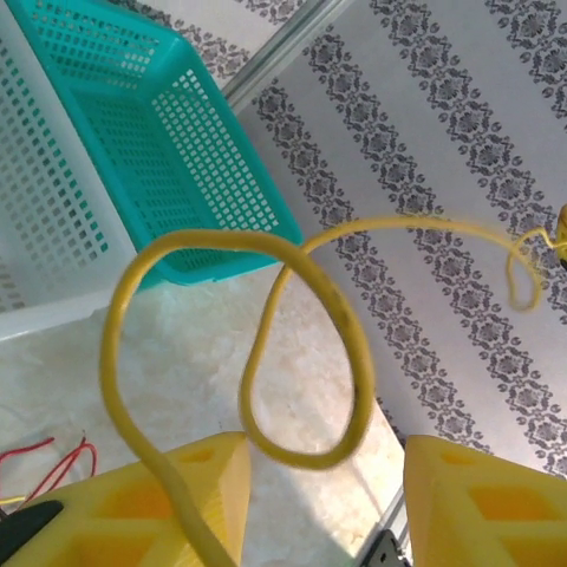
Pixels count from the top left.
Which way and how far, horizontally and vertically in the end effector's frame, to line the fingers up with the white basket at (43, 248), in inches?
left by 9.8 / down by 3.0
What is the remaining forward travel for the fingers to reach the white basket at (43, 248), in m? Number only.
0.308
